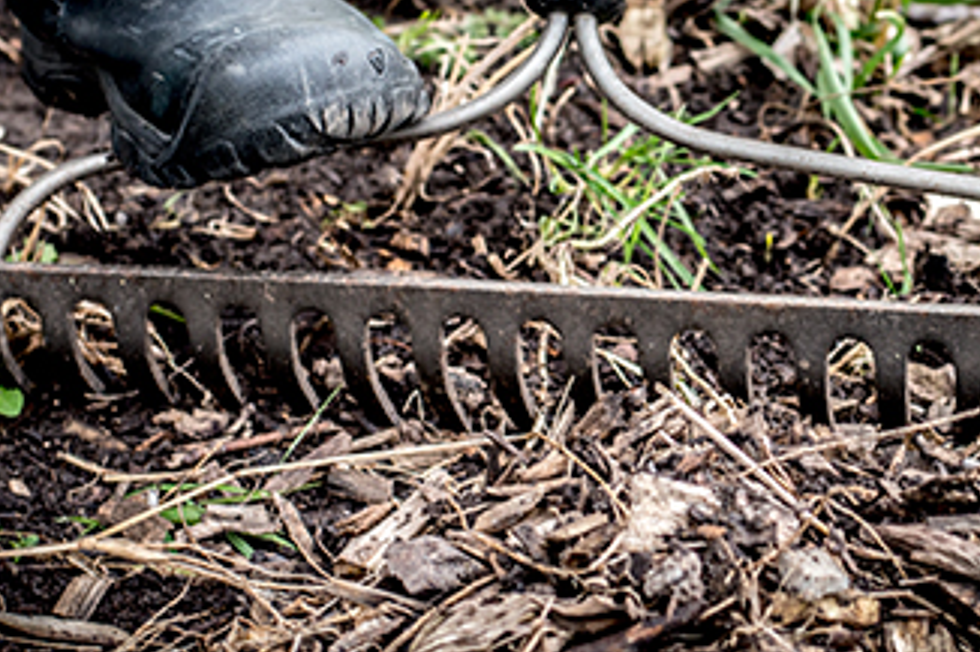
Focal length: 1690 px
Tell me the distance from the camera to the curved metal rake neck. (Unit: centimetres) roughly 55 cm
The boot toe is how far from the camera in centimetres? roughly 53 cm
Under 100 cm from the camera, the spot at (539, 220)? Write 1 for yes and 0 for no. 1
What's the 3D distance the curved metal rake neck at (686, 139) to the boot toe at (275, 106) in centimetres? roughly 13 cm
If I'm looking through this camera, how far away is the spot at (281, 226) in centimetres? roughly 65 cm
